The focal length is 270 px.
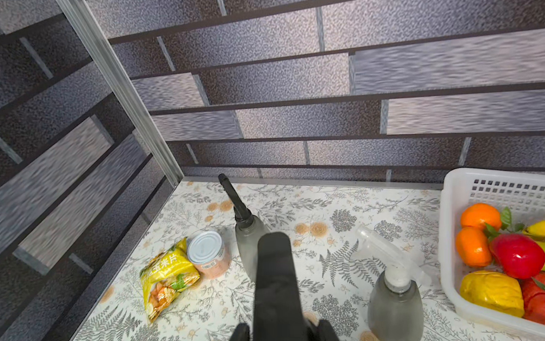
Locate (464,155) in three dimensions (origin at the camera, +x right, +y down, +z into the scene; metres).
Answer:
(0.430, -0.031, 0.584)

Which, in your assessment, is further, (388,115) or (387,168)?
(387,168)

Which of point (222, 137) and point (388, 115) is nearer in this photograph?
point (388, 115)

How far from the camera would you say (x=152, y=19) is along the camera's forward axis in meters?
0.587

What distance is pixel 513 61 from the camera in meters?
0.458

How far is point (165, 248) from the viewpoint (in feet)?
2.143

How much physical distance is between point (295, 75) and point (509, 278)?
1.624ft

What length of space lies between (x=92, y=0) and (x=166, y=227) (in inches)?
19.83

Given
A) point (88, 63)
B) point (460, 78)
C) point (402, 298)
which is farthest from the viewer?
point (88, 63)

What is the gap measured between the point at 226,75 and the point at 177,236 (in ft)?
1.273

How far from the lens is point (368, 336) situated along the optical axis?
16.51 inches

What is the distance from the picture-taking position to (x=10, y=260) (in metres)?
0.492

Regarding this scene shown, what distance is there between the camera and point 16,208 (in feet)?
1.648

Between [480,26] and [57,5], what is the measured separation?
0.807 meters

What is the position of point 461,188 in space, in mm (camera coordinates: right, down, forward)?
(362, 33, 495)

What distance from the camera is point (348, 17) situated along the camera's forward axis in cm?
49.0

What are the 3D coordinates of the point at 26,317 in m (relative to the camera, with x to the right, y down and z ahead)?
(-0.476, 0.266, 0.511)

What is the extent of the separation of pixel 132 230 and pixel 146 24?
0.491 meters

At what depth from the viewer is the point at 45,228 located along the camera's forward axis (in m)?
0.546

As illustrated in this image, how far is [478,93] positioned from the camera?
19.82 inches

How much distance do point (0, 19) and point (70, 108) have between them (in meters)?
0.164

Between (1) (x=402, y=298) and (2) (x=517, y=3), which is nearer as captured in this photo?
(1) (x=402, y=298)

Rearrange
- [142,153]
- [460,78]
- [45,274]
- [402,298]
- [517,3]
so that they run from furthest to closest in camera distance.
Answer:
[142,153] > [45,274] > [460,78] > [517,3] > [402,298]
